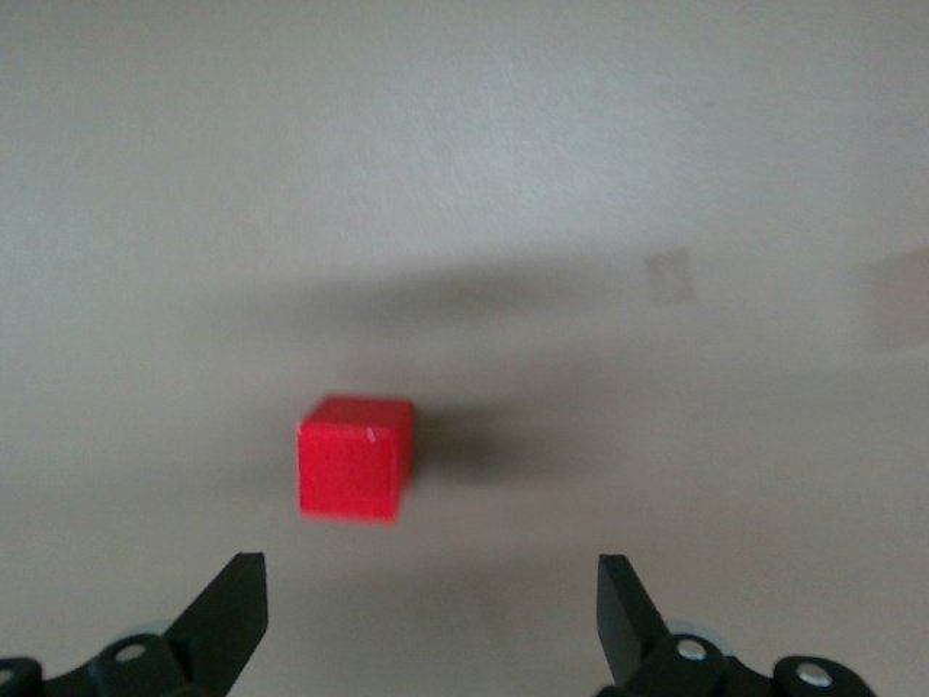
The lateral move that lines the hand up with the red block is 4.7 cm left.
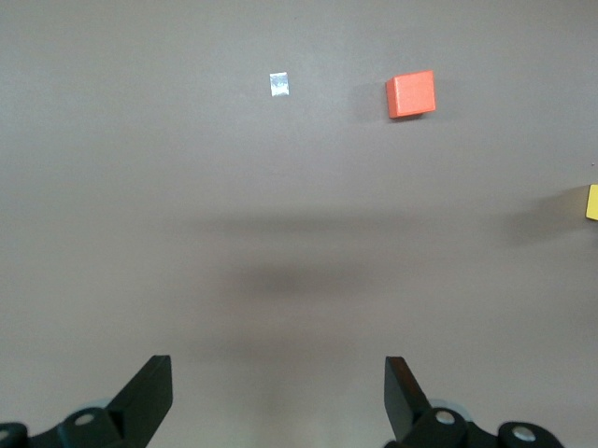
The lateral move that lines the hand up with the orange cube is 14.7 cm right.
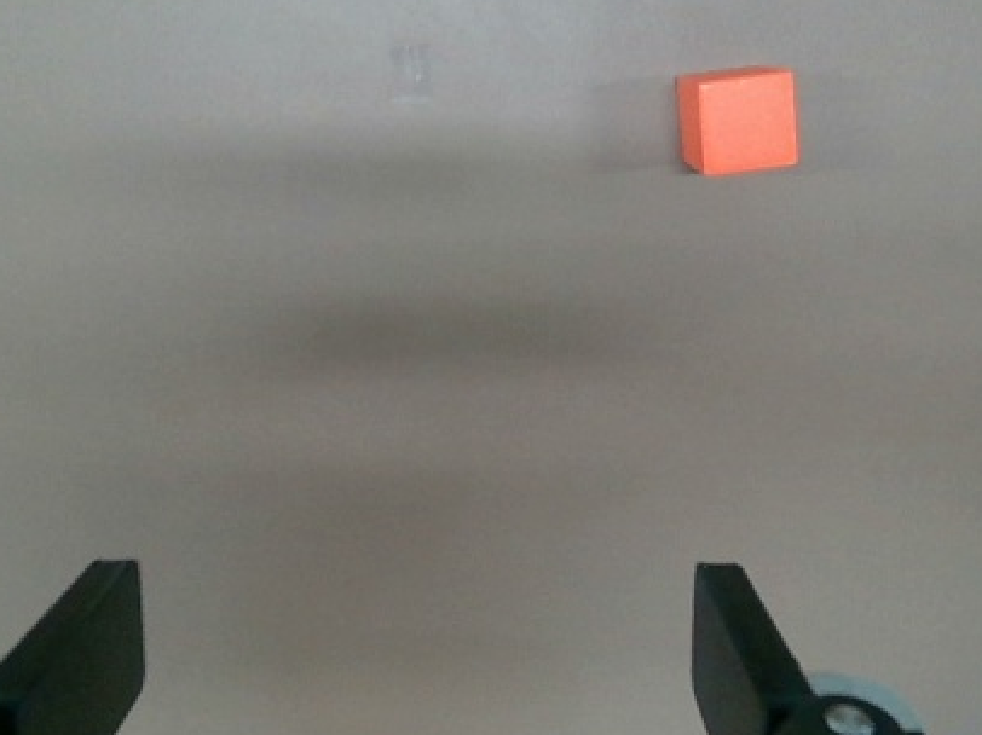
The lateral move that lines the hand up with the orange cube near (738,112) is 14.5 cm right.
